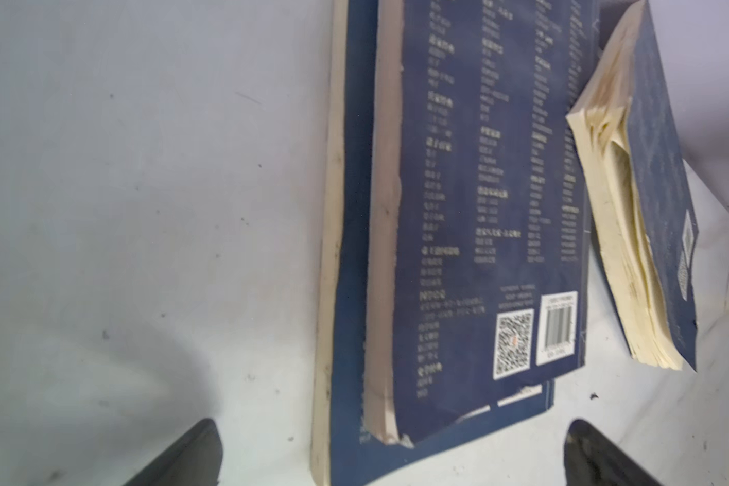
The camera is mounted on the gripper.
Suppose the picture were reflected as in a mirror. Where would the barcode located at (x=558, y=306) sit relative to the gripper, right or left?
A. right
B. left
B. left
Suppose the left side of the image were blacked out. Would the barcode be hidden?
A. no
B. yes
A. no
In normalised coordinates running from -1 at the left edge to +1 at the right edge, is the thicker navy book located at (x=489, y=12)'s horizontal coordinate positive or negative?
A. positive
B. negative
A. positive
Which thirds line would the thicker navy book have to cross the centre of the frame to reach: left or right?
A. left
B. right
A. left
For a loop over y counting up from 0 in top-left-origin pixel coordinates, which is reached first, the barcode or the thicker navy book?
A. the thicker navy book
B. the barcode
A. the thicker navy book
